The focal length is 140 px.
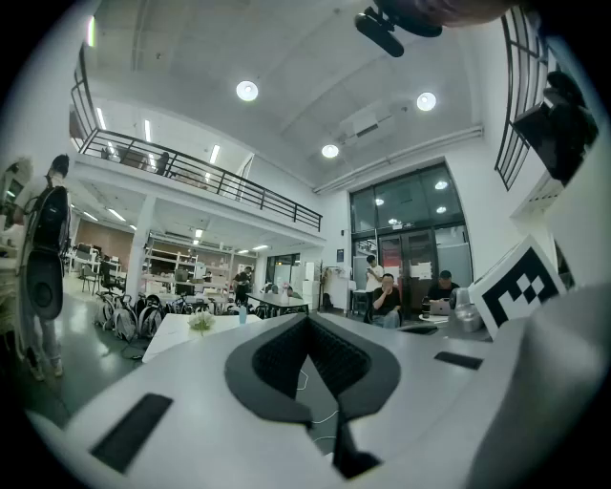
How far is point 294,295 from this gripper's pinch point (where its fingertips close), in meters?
3.669

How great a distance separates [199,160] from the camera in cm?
284.0

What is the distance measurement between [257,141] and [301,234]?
3352 millimetres

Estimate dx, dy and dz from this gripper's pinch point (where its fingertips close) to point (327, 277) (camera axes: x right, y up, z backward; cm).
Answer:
(79.3, -112.1, -485.6)

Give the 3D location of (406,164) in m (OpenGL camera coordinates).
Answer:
(3.137, 2.475, -3.603)

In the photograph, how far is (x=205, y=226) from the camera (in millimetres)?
4225

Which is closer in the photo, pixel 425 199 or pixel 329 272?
pixel 425 199

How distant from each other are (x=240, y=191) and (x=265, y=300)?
3.098 meters

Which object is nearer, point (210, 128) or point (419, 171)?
point (210, 128)

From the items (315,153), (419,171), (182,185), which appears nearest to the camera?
(182,185)

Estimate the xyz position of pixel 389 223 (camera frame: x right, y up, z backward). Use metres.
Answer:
(2.645, 0.671, -4.150)

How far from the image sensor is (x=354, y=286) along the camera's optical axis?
4259 mm

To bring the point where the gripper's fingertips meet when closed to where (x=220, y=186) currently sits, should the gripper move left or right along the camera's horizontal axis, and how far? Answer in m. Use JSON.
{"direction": "left", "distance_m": 2.138}

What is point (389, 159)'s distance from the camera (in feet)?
12.214

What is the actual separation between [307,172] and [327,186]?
1001mm

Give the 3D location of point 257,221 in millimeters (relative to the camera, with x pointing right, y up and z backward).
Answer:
(-1270, 615, -3686)

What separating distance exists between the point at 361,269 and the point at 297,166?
4.363 metres

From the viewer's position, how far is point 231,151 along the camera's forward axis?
465.4 centimetres

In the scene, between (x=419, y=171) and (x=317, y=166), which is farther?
(x=317, y=166)

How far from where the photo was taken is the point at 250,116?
3498mm

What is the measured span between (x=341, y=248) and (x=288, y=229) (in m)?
1.904

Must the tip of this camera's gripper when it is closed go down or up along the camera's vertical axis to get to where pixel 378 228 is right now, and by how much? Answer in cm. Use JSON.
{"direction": "up", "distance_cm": 54.8}

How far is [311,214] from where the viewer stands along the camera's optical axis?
17.947ft

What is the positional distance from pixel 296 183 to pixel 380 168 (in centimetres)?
304.9

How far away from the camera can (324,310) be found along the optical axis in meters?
4.581

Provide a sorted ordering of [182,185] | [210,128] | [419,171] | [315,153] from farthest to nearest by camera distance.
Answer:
[315,153] → [419,171] → [210,128] → [182,185]

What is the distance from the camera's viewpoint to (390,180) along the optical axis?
14.083 feet
